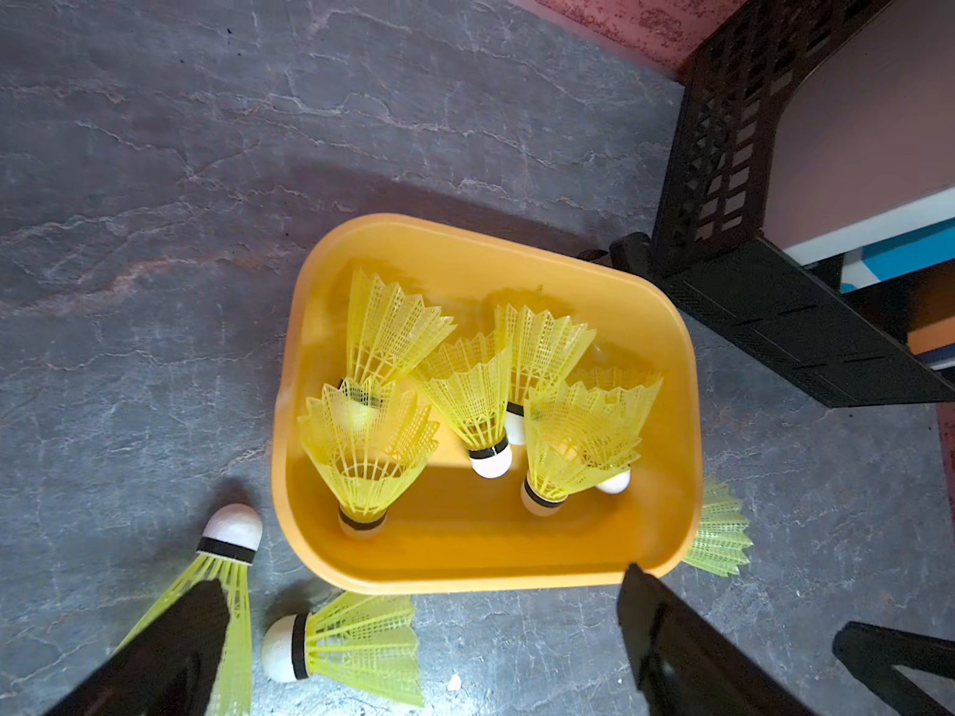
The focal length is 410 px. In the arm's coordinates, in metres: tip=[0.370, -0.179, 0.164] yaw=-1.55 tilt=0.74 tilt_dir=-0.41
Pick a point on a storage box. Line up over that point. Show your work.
Storage box: at (476, 576)
Spot straight below the gripper: (337, 517)
Offset right in the picture ~ 0.060 m
Offset up in the picture ~ -0.023 m
Picture right, in the arm's axes = (cos(yaw), sin(yaw)) = (cos(-1.55), sin(-1.55)) = (0.021, -1.000)
Picture up, in the arm's axes = (-sin(yaw), cos(yaw)) = (1.000, 0.021)
Move = offset right * picture right + offset up * picture up = 0.060 * (0.021, -1.000) + (-0.023) * (1.000, 0.021) = (-0.022, -0.060) m
New position = tip + move = (0.370, -0.179) + (-0.022, -0.060) = (0.348, -0.239) m
Distance to move = sqrt((-0.022)**2 + (-0.060)**2) = 0.064 m
Lined up before the move (within 0.02 m)? 0.064 >= 0.02, so no
